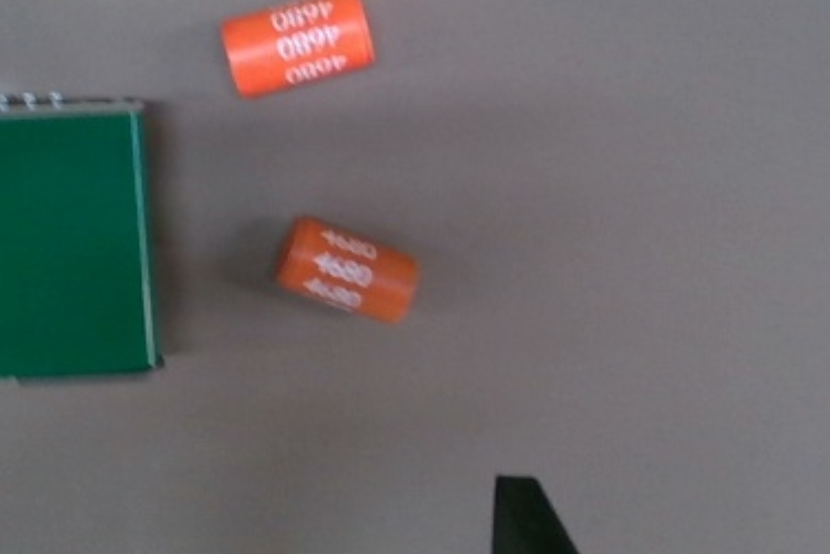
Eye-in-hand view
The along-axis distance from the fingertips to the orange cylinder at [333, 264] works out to 353 mm.
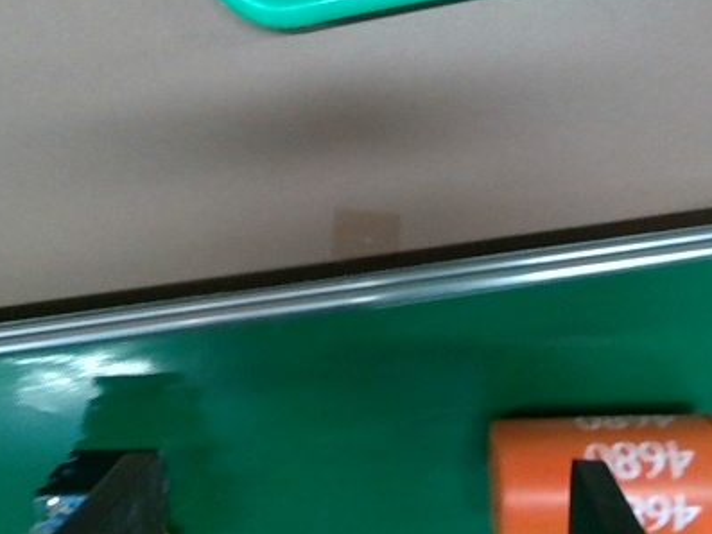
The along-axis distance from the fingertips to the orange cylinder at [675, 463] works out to 61 mm.
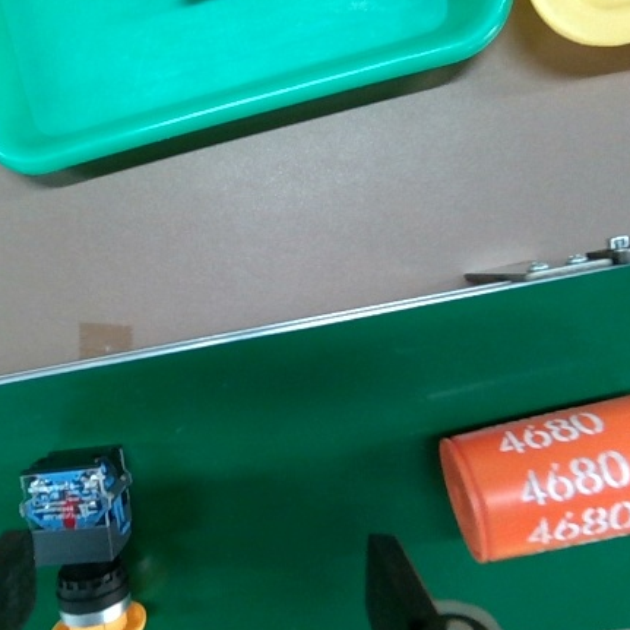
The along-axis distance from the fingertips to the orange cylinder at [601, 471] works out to 28 mm.
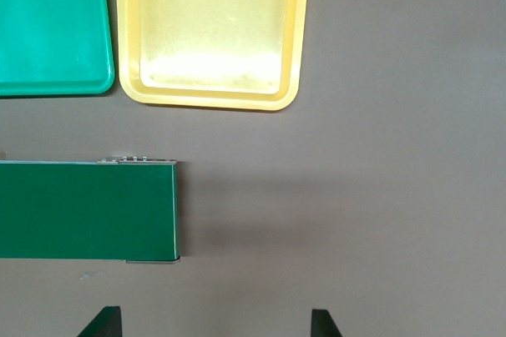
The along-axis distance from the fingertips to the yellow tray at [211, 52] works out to 358 mm.
